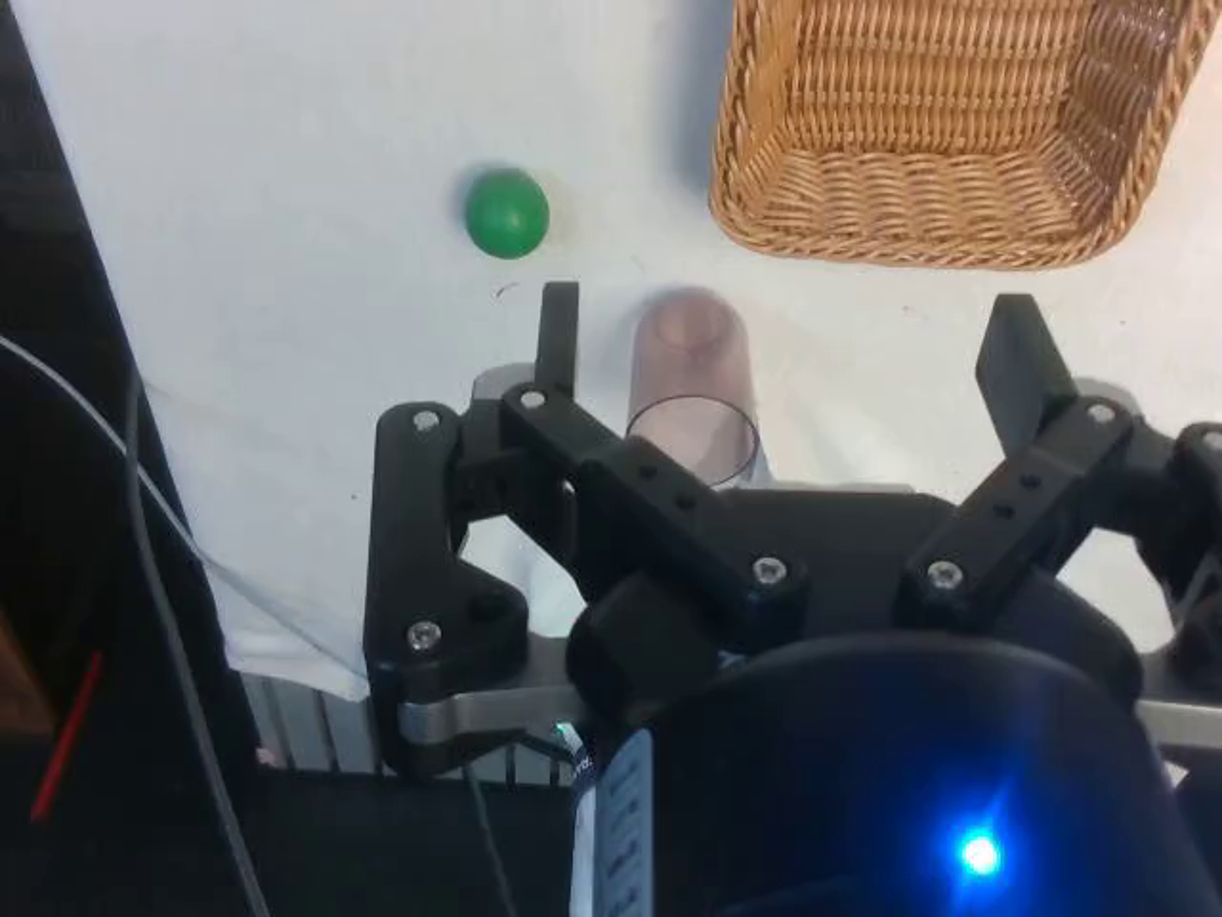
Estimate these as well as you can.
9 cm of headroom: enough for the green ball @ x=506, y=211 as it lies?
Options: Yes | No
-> Yes
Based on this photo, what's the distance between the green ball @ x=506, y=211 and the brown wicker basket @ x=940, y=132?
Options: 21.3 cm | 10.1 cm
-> 21.3 cm
